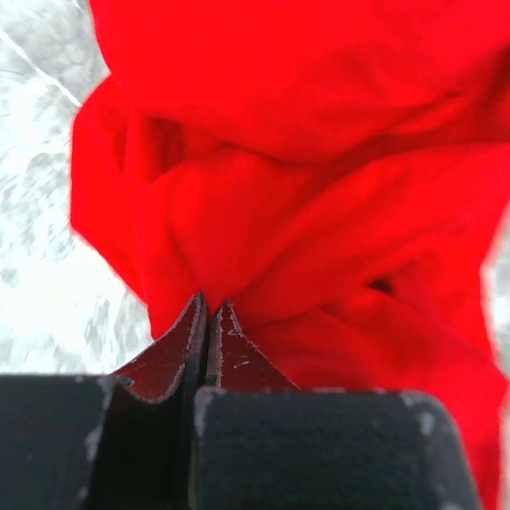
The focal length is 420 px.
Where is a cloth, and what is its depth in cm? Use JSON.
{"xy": [312, 164], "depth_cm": 16.5}
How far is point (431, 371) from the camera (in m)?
0.178
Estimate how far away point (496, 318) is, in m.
0.233
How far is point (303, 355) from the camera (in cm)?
16.5
